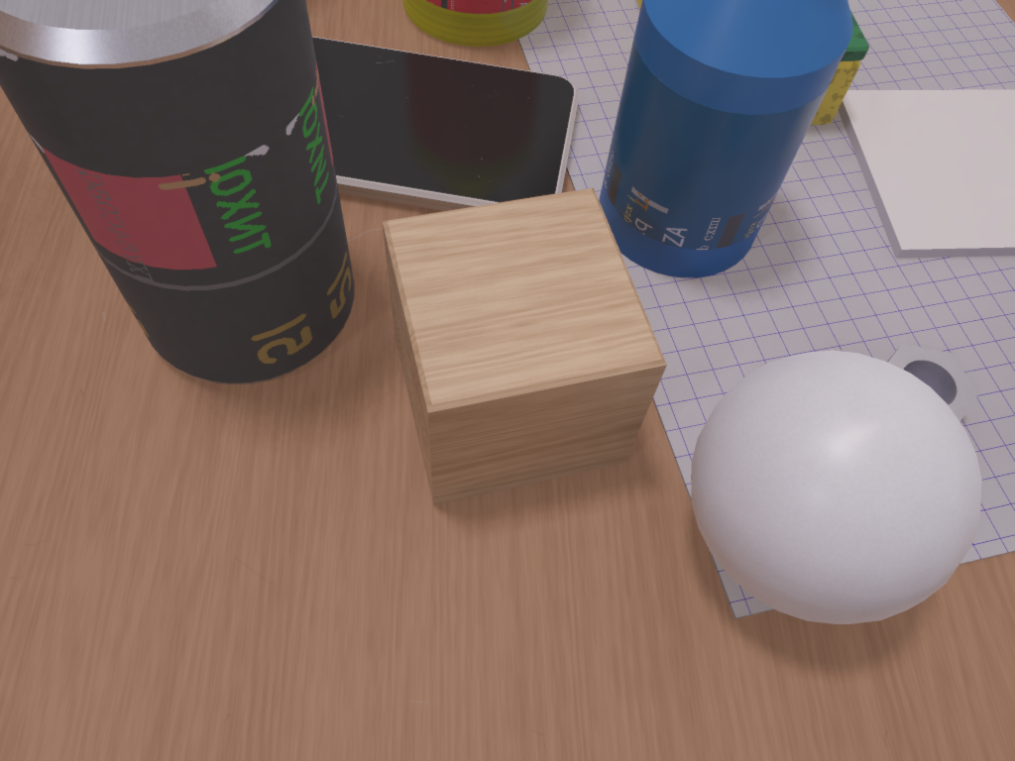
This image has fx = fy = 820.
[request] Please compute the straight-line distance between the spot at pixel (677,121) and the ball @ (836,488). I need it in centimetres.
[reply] 11.0 centimetres
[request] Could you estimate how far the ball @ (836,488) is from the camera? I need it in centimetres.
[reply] 17.4 centimetres
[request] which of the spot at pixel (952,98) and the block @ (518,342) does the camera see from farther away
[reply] The spot at pixel (952,98)
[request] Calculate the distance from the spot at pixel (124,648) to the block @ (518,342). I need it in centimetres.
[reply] 12.7 centimetres
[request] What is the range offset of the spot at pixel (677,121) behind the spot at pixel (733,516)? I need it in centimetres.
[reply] 3.9 centimetres
